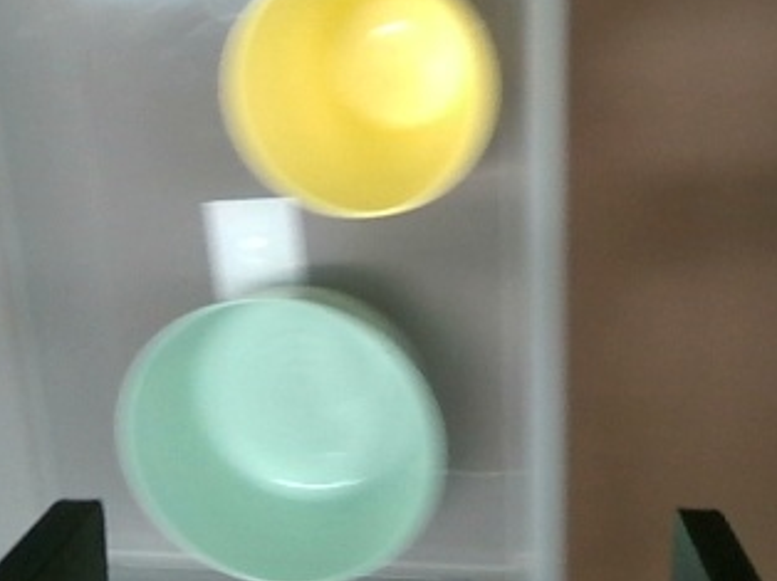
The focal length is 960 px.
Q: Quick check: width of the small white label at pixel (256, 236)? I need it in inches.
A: 1.5 in wide.
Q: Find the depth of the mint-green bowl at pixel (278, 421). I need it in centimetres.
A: It's about 40.3 cm away.
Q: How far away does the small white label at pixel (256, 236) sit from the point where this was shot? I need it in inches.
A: Roughly 15.2 in from the viewpoint.
